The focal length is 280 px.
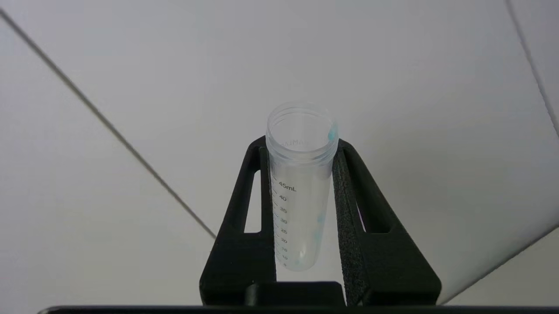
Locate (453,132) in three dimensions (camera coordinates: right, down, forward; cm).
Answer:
(20.1, -2.5, 31.8)

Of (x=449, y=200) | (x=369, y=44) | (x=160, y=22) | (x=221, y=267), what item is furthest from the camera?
(x=449, y=200)

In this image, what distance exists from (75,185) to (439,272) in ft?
1.484

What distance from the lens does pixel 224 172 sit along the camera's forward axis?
299 mm

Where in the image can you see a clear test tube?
(298, 196)

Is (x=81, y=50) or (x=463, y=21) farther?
(x=463, y=21)

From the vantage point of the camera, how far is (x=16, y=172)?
28.0 cm

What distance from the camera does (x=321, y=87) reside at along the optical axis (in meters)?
0.285

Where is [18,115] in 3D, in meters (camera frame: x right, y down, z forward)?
(-0.245, -0.038, 0.265)

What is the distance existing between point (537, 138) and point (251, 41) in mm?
354

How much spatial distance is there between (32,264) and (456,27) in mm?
517

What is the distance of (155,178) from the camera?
293 millimetres

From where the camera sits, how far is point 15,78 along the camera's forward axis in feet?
0.836

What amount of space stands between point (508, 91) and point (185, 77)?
34.8 cm

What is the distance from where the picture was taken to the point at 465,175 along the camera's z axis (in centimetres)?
33.6

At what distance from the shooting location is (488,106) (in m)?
0.313

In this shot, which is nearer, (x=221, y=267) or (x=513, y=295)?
(x=221, y=267)

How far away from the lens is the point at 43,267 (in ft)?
1.016
